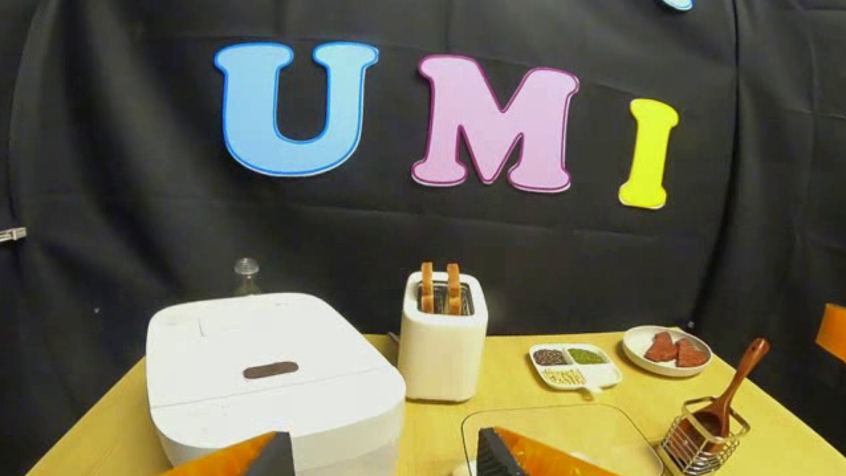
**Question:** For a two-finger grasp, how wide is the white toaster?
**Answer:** 12.2 cm

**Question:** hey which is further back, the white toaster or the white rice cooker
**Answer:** The white toaster

